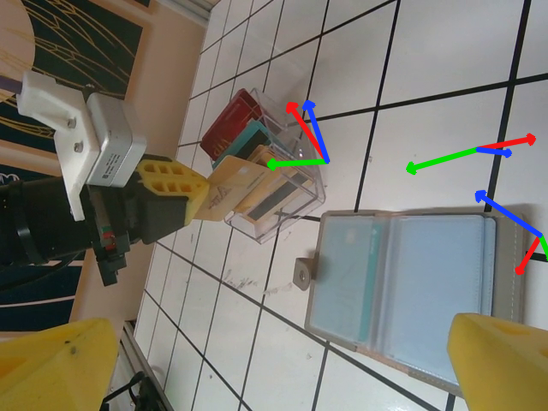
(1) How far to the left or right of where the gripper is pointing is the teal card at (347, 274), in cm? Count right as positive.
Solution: 5.4
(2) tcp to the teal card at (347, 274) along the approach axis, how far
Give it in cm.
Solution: 14.4
